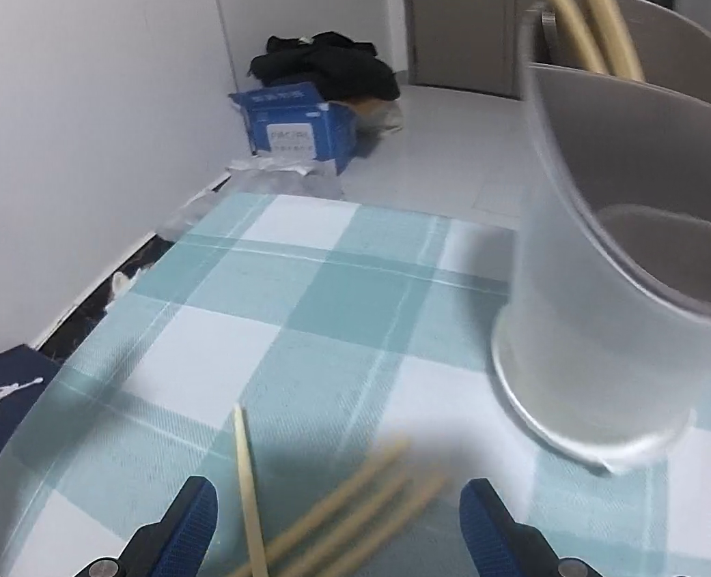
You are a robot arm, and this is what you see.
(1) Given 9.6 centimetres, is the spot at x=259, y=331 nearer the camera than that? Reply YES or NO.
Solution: NO
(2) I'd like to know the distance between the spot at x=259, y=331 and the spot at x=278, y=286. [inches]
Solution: Approximately 1.5 inches.
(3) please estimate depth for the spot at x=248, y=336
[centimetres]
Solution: Roughly 22.8 centimetres.
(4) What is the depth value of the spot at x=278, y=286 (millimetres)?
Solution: 259 millimetres, roughly.
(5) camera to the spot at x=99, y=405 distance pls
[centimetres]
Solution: It's 19.9 centimetres away.
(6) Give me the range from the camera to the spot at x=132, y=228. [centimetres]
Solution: The spot at x=132, y=228 sits about 97.8 centimetres away.
